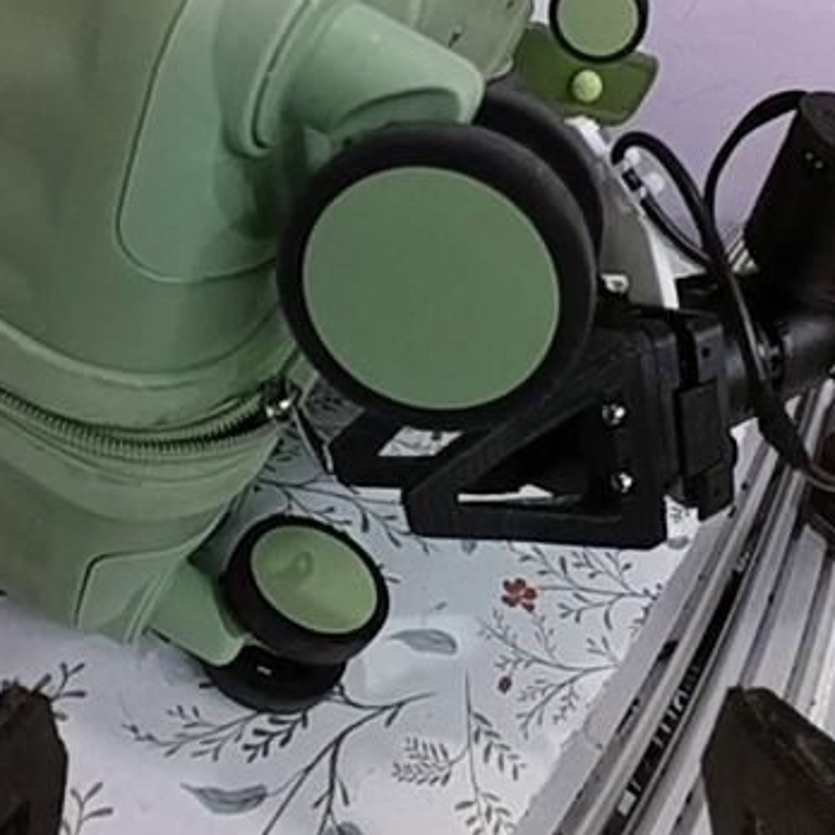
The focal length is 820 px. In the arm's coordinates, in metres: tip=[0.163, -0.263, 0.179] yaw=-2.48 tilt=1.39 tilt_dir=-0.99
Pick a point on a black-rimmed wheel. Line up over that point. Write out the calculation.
Black-rimmed wheel: at (440, 281)
Where the gripper would land: below the image
Offset right in the image ≈ -0.002 m
Offset up in the image ≈ 0.070 m
Image right, in the arm's axes = (cos(yaw), sin(yaw)) = (cos(-2.48), sin(-2.48)) = (-0.789, -0.614)
Image up, in the arm's axes = (-sin(yaw), cos(yaw)) = (0.614, -0.789)
Move = offset right × image right + offset up × image up = -0.002 × (-0.789, -0.614) + 0.070 × (0.614, -0.789) = (0.045, -0.054) m
Target = tip + move = (0.163, -0.263) + (0.045, -0.054) = (0.208, -0.317) m
Length of the move = √(0.045² + (-0.054)²) = 0.070 m
Lined up already (within 0.02 m)? 0.070 ≥ 0.02, so no
